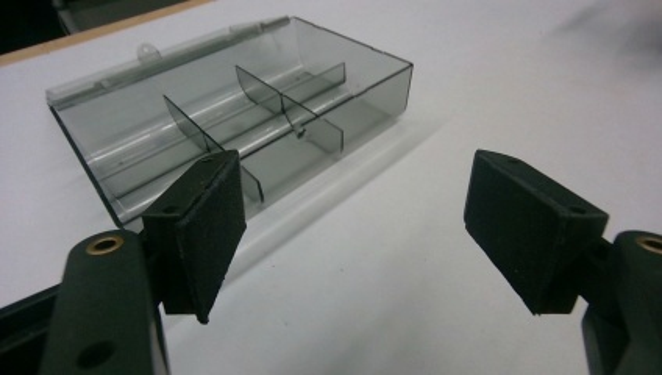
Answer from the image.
Q1. Which one is deeper in the image, point 386,280 or point 565,46?
a: point 565,46
b: point 386,280
A1. a

Q2. What depth would a depth sensor at the camera report for point 536,42?
a: 32.4 centimeters
b: 251.4 centimeters
c: 127.0 centimeters
d: 64.2 centimeters
A2. a

Q3. Estimate the camera's range to point 241,64.
a: 58.3 centimeters
b: 26.8 centimeters
A3. b

Q4. Can you tell how far point 403,114 is from the camera?
a: 35.8 centimeters
b: 25.3 centimeters
c: 50.7 centimeters
A4. b

Q5. Distance of point 291,69 from the lens?
a: 29.6 centimeters
b: 63.6 centimeters
A5. a

Q6. i need the depth for point 186,236
a: 1.1 centimeters
b: 7.2 centimeters
c: 3.8 centimeters
d: 2.0 centimeters
A6. b

Q7. How far is point 186,236 located from point 536,42?
a: 20.0 centimeters
b: 37.2 centimeters
A7. b

